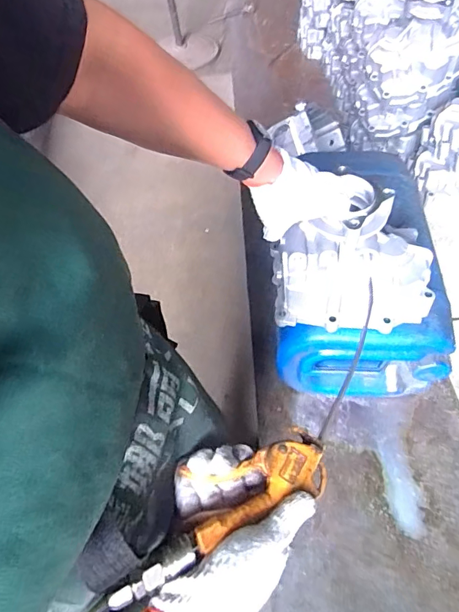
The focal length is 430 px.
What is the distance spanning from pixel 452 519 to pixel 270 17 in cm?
185.3

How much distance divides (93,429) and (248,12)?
6.748 feet

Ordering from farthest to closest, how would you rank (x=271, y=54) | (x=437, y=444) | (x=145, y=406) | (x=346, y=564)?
1. (x=271, y=54)
2. (x=437, y=444)
3. (x=346, y=564)
4. (x=145, y=406)

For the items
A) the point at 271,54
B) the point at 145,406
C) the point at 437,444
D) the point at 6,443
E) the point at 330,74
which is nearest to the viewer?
the point at 6,443

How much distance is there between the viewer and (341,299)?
615 mm

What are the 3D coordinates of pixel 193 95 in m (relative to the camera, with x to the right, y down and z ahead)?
(-0.031, -0.184, 0.360)

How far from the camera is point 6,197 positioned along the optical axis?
0.575ft

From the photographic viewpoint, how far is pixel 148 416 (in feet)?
1.02

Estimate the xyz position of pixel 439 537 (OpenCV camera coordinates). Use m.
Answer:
(0.318, 0.342, 0.680)

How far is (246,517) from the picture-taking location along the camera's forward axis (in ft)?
1.21

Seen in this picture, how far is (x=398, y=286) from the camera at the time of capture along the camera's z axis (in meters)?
0.59

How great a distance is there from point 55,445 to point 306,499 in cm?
24.9

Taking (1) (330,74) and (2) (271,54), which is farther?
(2) (271,54)

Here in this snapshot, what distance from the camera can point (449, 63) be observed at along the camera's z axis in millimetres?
865

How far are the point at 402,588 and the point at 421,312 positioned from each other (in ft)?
1.27

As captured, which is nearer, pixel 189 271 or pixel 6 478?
pixel 6 478

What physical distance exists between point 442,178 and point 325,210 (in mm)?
643

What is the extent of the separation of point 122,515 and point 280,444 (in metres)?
0.17

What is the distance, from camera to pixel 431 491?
2.338 feet

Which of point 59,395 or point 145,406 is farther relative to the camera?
point 145,406

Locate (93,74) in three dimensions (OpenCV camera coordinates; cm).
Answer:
(-10.0, -17.2, 30.9)

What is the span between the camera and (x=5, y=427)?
0.17 metres

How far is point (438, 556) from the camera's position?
2.191 ft
